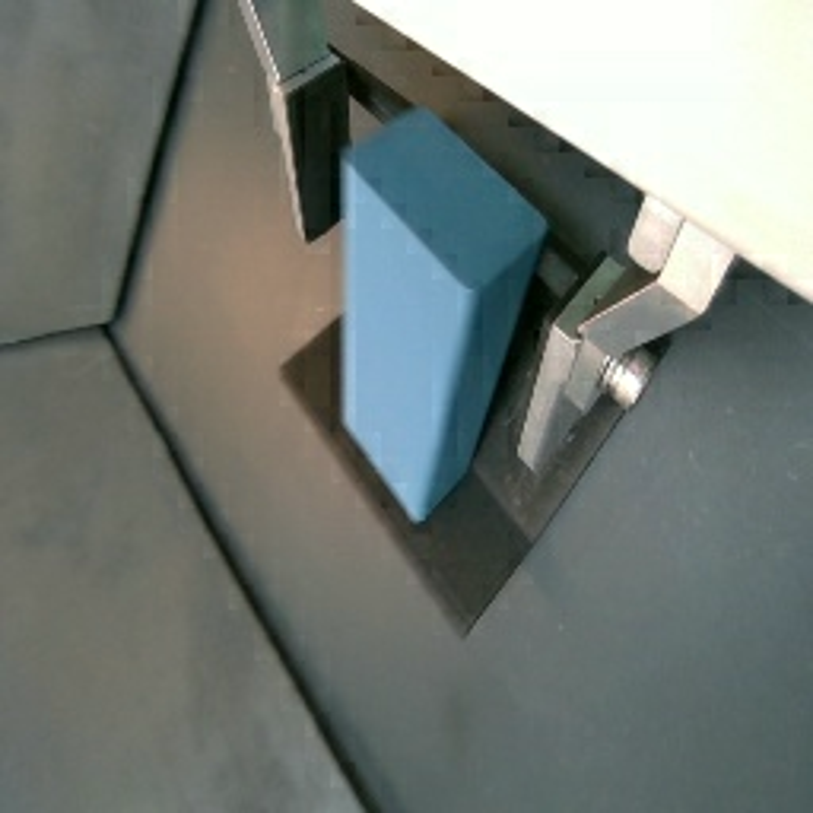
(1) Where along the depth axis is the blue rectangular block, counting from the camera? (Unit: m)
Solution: 0.122 metres.
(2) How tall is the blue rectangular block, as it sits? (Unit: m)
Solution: 0.090 metres.
